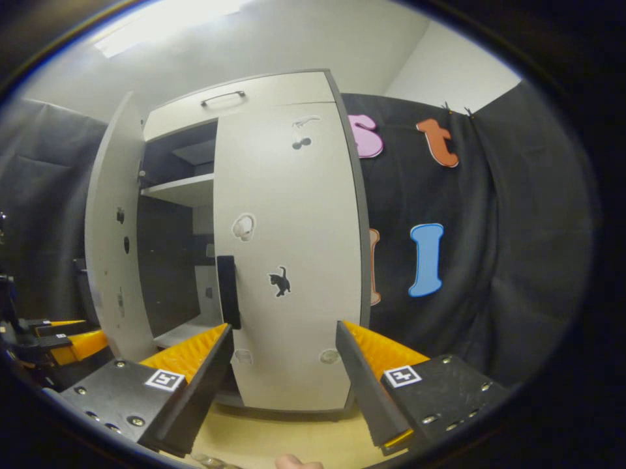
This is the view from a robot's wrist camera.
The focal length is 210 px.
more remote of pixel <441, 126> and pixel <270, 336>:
pixel <441, 126>
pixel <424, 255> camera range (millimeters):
711
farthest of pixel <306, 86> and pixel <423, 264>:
pixel <423, 264>
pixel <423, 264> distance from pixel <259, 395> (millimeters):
717
